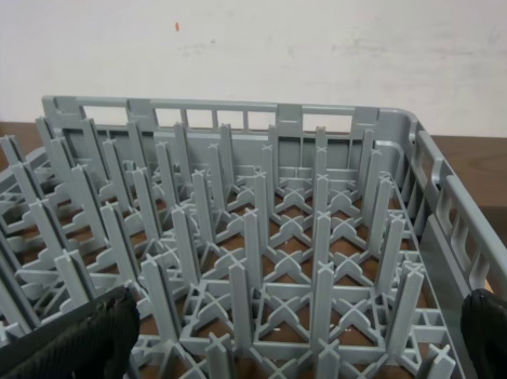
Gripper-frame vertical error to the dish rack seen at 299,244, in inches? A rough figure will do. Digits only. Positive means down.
5
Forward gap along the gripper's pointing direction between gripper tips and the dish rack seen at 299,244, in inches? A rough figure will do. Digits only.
9
